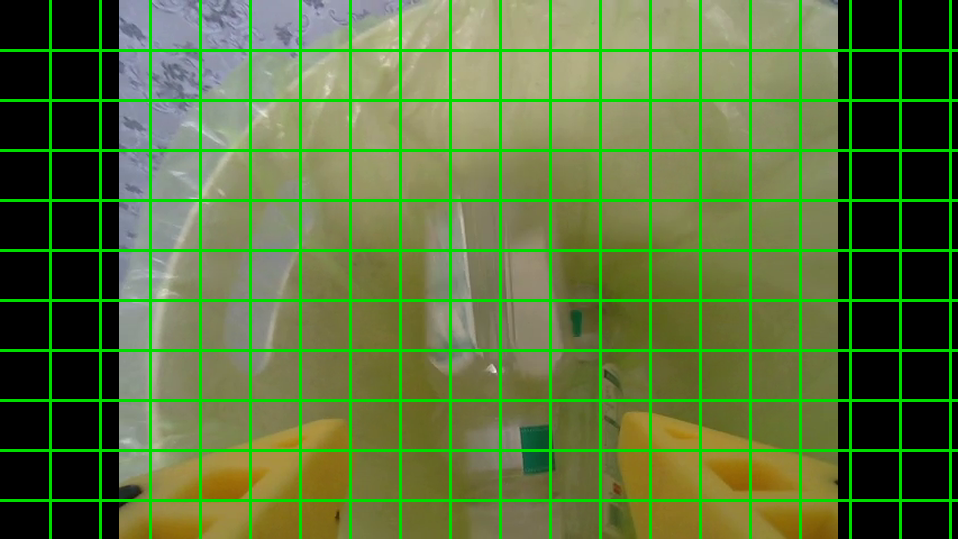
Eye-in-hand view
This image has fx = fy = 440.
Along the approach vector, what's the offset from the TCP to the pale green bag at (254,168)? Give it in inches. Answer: About 3.9 inches.
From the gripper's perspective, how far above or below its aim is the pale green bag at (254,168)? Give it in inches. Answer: 1.4 inches up.
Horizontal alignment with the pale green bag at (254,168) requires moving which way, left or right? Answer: Left.
